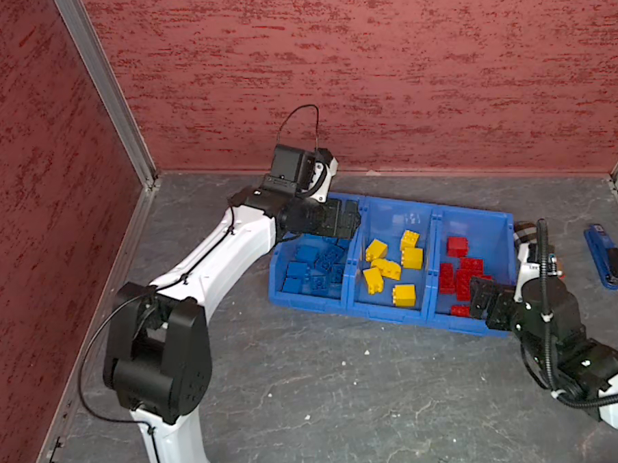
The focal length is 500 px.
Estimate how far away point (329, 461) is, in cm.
82.4
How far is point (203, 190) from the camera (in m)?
1.215
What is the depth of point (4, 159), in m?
0.775
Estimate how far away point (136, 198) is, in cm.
124.7
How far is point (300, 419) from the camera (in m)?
0.867
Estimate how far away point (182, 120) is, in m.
1.154
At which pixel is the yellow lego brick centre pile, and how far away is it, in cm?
(411, 257), 104.9 cm
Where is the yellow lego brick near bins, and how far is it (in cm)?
(409, 247), 106.7 cm
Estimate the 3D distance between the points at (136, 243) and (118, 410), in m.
0.391
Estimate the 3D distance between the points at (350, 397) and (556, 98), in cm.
76.7
